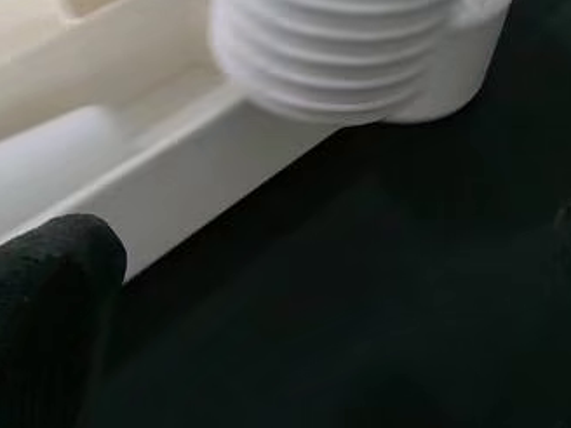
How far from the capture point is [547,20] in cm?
25.0

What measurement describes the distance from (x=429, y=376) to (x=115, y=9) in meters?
0.123

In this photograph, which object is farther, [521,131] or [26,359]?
[521,131]

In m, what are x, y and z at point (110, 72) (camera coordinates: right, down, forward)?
(-0.047, -0.038, 0.190)

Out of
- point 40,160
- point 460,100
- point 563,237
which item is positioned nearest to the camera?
point 563,237

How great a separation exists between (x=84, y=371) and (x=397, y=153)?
0.479ft

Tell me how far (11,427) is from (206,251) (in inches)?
5.11

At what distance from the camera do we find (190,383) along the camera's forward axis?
176 mm

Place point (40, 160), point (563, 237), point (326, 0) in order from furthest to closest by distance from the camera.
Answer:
point (40, 160) > point (326, 0) > point (563, 237)

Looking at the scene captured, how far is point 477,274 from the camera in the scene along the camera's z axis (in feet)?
0.622

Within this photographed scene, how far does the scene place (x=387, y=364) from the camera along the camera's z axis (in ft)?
0.585

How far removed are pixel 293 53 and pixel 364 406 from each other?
87mm

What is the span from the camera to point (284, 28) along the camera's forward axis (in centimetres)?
13.2

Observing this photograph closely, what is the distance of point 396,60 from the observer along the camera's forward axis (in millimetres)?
138

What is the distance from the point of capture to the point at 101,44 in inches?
7.34

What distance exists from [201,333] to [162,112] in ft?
0.205

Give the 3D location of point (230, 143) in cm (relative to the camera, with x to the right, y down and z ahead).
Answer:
(-1.3, -1.7, 17.3)

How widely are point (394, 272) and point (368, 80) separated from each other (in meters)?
0.066

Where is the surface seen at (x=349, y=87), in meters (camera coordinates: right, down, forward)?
(0.013, -0.026, 0.143)

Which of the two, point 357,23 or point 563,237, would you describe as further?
point 357,23

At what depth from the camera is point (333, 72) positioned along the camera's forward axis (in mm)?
139

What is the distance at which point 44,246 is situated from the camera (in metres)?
0.084

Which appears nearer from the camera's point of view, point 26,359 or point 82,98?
point 26,359
